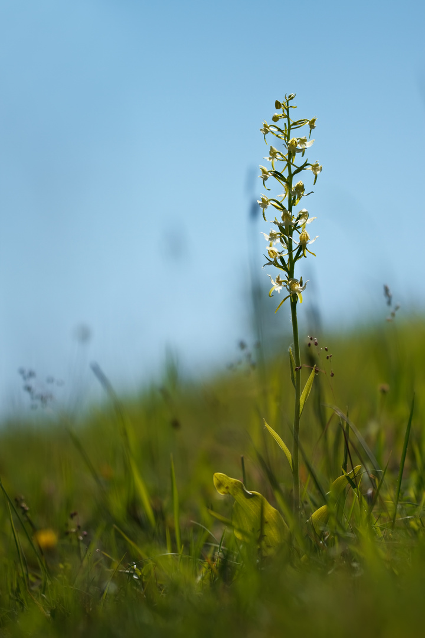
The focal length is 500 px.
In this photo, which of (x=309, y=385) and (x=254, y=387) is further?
(x=254, y=387)

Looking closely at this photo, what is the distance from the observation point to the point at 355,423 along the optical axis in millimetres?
3195

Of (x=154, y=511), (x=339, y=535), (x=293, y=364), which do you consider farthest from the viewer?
(x=154, y=511)

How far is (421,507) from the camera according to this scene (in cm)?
193

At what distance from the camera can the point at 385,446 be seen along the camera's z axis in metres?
3.24

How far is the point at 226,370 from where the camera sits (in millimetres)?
7129

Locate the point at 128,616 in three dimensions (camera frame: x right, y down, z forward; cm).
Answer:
(-26, 91, 154)

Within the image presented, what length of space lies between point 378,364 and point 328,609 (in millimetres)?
2500

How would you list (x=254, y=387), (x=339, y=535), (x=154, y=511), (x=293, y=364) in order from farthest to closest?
(x=254, y=387) > (x=154, y=511) > (x=293, y=364) > (x=339, y=535)

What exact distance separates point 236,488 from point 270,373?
2.65 meters

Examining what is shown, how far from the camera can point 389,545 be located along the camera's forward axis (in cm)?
171

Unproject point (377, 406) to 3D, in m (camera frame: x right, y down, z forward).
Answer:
(1.03, 0.55, 3.14)

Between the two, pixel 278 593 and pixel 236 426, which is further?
pixel 236 426

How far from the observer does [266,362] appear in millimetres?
4547

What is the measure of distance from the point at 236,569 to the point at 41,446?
9.47 ft

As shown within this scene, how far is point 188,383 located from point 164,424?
2.11 m

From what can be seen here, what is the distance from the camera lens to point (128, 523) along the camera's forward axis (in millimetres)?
2699

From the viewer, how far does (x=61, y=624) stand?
1.68 meters

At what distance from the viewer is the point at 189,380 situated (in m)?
5.83

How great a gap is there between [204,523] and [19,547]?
103 cm

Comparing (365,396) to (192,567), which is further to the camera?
(365,396)

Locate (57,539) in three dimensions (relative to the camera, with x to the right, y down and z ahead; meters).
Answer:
(-0.88, 1.25, 2.84)

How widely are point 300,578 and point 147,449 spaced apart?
2445 millimetres
